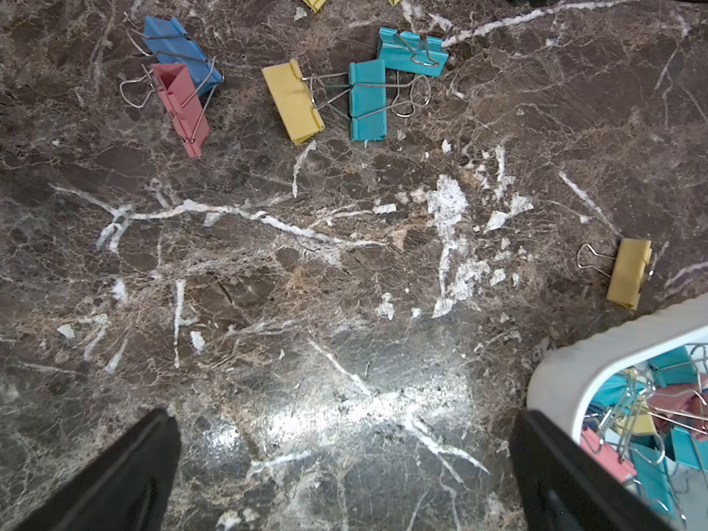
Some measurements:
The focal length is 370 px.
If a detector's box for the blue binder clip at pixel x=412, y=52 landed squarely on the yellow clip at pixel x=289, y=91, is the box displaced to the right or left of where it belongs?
left

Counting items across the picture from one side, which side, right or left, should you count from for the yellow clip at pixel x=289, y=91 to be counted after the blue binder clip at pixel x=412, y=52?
right

